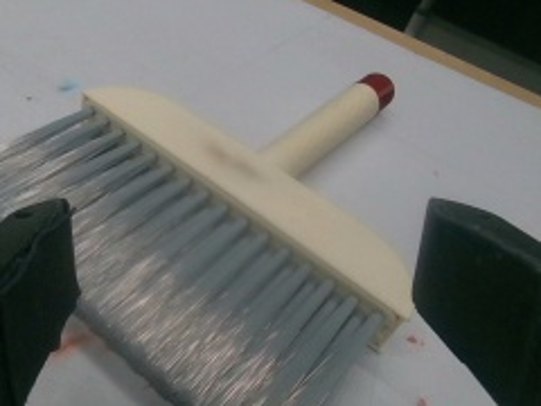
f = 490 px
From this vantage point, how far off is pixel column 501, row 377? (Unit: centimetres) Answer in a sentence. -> Looking through the camera, pixel column 501, row 377 is about 8.1 cm away.
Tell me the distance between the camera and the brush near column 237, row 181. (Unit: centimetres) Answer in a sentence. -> The z-distance from the camera to the brush near column 237, row 181 is 19.4 cm.
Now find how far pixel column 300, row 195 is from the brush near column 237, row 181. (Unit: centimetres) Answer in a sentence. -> The real-world distance between the brush near column 237, row 181 and pixel column 300, row 195 is approximately 2.6 cm.
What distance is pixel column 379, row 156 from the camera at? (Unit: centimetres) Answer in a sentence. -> The z-distance from the camera to pixel column 379, row 156 is 28.8 cm.
